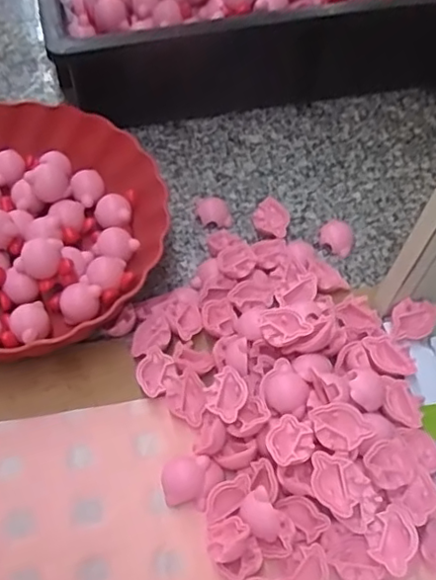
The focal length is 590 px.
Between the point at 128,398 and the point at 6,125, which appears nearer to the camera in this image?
the point at 128,398

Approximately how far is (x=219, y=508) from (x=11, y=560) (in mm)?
132

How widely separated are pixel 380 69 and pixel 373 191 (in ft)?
0.408

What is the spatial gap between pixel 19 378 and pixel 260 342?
6.75 inches

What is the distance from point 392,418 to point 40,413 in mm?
231

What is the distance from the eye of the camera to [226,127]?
0.583 m

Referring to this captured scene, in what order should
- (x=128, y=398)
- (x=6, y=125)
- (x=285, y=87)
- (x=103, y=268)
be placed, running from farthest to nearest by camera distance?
(x=285, y=87)
(x=6, y=125)
(x=103, y=268)
(x=128, y=398)

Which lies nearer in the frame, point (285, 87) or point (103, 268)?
point (103, 268)

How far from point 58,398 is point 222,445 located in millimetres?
119

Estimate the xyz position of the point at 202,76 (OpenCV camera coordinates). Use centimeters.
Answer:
(-1.8, -17.4, 54.8)

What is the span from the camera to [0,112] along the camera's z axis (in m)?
0.509

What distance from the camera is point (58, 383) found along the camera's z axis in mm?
404

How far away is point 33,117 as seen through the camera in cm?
51.2

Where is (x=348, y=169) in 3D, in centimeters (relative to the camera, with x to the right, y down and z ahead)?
(10.9, -9.8, 56.2)

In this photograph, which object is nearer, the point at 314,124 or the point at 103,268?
the point at 103,268

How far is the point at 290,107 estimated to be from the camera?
604 mm

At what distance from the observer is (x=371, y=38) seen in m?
0.572

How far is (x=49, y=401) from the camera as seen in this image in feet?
1.294

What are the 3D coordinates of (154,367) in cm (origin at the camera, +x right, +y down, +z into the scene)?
(-4.5, 5.5, 40.8)

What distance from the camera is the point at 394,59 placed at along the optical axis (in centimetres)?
59.7

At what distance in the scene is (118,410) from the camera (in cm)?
39.6

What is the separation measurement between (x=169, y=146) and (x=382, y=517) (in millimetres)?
371

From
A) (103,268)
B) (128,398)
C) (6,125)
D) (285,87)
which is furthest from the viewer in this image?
(285,87)
